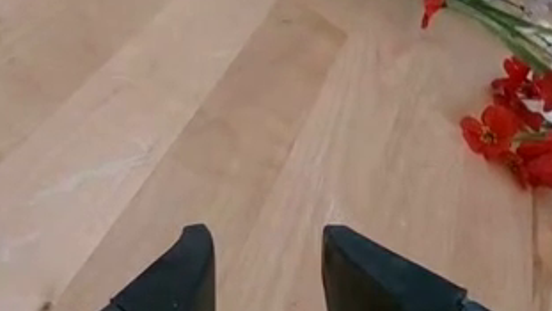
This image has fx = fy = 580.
The 3D distance between the point at (359,159) and the point at (416,63) comes to one hundred eighteen millimetres.
Measured in 3D, the distance from the point at (276,68) to the point at (386,9) is one hundred thirty-eight millimetres.
In camera coordinates, the point at (386,9) has a depth of four hundred sixteen millimetres.
Looking at the point at (416,63) and the point at (512,304), what sits nearer the lens is the point at (512,304).
In this image, the point at (378,38) is behind the point at (359,159) by roughly eighty-five millimetres.
Seen from the camera, of the point at (276,68) and the point at (148,178) the further one is the point at (276,68).
